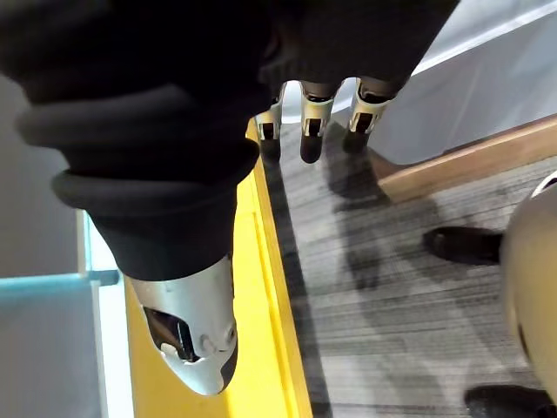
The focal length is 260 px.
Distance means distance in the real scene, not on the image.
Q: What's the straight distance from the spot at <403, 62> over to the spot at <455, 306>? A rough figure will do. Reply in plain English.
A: About 58 cm apart.
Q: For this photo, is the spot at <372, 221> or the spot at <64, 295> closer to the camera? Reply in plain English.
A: The spot at <372, 221> is the nearer one.
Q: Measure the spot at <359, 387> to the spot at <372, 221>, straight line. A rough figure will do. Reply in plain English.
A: Just about 36 cm.
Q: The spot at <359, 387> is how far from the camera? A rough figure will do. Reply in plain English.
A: That's 57 cm.
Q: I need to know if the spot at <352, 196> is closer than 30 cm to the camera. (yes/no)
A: no
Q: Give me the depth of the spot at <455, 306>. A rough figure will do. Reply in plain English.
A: 51 cm, roughly.
